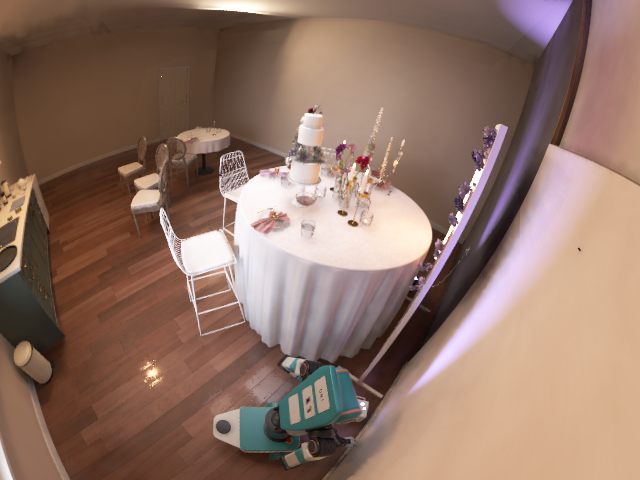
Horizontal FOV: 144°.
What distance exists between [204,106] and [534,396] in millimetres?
8290

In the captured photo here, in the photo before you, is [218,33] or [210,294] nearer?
[210,294]

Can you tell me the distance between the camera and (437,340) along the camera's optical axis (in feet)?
4.717

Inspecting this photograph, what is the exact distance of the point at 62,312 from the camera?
161.9cm

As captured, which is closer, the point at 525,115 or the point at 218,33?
the point at 525,115

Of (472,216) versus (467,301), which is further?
(472,216)

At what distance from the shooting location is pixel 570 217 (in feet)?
1.445

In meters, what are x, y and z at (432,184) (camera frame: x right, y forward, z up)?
(1.860, 3.875, 0.918)

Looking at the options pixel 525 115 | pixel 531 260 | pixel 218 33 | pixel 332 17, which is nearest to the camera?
pixel 531 260

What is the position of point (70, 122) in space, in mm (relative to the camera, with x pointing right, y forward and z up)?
(-5723, 3376, 2695)

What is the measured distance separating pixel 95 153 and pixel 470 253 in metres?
7.789

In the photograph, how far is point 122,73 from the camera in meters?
3.847

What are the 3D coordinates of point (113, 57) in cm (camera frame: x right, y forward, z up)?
(-477.9, 341.0, 422.3)

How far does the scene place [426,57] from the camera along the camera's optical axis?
2979 millimetres

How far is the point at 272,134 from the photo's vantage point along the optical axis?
18.302 ft

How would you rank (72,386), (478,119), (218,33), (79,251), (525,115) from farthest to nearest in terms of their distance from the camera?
(218,33) > (478,119) > (79,251) > (525,115) > (72,386)

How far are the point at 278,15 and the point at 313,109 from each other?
4.398 m

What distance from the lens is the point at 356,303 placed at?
151.8 cm

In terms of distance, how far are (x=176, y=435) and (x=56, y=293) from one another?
2.181m

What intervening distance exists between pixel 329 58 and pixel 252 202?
12.689 ft

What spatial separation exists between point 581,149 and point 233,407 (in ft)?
7.998

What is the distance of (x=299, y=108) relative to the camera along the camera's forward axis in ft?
15.825

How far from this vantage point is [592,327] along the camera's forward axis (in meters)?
0.215
